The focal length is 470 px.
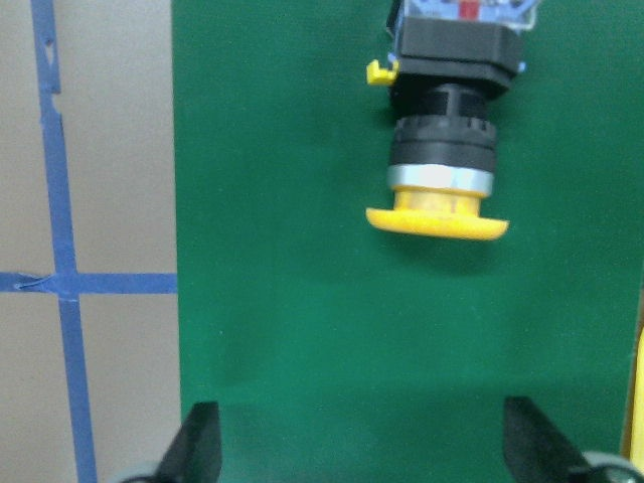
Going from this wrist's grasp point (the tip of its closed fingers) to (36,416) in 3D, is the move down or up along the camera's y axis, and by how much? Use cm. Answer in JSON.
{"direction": "down", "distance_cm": 3.0}

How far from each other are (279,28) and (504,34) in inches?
2.52

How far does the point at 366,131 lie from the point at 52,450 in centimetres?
22.7

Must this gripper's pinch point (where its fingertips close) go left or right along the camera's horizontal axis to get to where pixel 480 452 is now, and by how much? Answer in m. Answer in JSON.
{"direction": "right", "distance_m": 0.041}

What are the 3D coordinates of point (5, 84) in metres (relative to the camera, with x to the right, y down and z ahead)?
(-0.145, -0.072, 0.211)

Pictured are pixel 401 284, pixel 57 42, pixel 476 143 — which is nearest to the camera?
pixel 476 143

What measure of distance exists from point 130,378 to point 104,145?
0.11 m

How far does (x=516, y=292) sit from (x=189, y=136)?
0.11 m

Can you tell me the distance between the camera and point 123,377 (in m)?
0.23

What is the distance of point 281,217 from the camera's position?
147 millimetres

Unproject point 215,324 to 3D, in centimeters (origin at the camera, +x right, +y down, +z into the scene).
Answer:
(-3.5, 2.7, 15.2)

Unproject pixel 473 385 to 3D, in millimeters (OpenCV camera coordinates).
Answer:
(49, 47, 154)

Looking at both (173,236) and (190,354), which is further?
(173,236)

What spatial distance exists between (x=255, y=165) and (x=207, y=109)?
0.02 m

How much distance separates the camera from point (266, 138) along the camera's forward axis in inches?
5.66

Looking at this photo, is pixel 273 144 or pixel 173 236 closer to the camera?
pixel 273 144

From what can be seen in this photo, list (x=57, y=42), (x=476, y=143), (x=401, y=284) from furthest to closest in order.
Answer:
(x=57, y=42)
(x=401, y=284)
(x=476, y=143)

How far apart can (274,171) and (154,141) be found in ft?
0.31

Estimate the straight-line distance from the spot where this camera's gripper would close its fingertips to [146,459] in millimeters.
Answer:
138

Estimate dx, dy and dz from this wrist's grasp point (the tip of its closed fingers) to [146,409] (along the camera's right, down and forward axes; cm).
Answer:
(-10.0, 2.6, 7.2)

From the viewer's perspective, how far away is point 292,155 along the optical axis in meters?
0.14

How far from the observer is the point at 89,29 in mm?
207

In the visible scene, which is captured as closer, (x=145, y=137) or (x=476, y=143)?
(x=476, y=143)

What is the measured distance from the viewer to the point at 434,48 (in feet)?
0.42

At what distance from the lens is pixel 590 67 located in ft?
0.46

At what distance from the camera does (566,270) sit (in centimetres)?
14.8

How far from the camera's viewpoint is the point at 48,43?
8.20 inches
